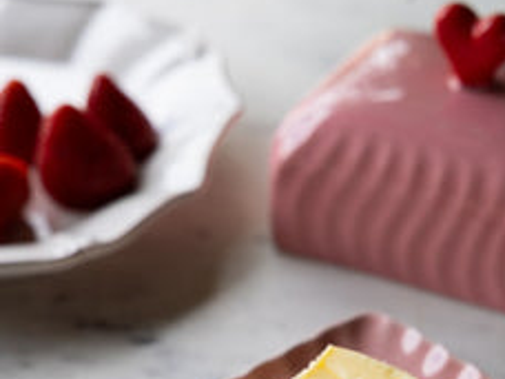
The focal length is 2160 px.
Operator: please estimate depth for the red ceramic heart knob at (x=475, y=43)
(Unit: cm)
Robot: 80.9 cm
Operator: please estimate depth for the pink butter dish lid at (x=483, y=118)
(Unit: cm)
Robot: 80.5 cm
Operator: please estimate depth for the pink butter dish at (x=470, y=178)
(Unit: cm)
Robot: 79.7 cm
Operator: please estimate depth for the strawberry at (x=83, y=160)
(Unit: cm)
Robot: 82.1 cm
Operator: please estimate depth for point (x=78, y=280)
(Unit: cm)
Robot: 83.5 cm
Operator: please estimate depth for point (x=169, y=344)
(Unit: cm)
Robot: 80.3 cm
